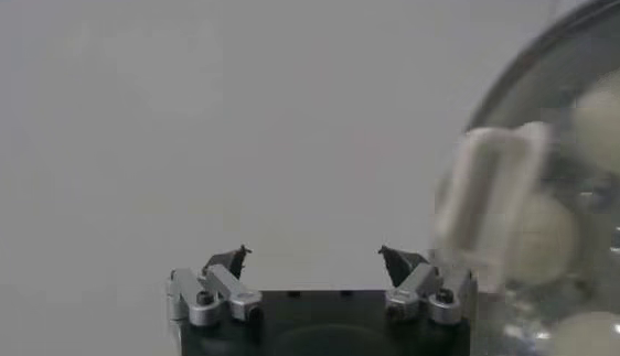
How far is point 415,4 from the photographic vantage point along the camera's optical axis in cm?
61.1

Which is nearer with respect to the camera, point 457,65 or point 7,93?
point 7,93

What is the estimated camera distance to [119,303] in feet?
1.70

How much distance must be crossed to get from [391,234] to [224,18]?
43.4 centimetres

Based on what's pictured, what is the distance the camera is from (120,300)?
51.8 centimetres

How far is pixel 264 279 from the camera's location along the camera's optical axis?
0.56 m

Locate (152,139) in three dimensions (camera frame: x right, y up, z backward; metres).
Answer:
(-0.239, 0.059, -0.540)

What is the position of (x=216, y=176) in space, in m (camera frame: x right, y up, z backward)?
(-0.144, 0.002, -0.555)

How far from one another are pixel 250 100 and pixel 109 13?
25.1cm

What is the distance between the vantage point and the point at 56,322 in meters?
0.50

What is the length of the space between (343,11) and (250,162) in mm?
291

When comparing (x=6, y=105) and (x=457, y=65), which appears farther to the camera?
(x=457, y=65)

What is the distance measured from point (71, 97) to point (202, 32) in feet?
0.72

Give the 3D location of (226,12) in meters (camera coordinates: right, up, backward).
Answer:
(-0.132, 0.261, -0.566)

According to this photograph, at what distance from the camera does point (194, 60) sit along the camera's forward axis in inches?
21.86

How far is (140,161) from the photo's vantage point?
536mm

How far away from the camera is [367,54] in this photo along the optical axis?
600 millimetres

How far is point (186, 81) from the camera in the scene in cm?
55.2

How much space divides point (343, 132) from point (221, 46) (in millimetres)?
236

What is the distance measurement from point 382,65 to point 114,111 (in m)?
0.43
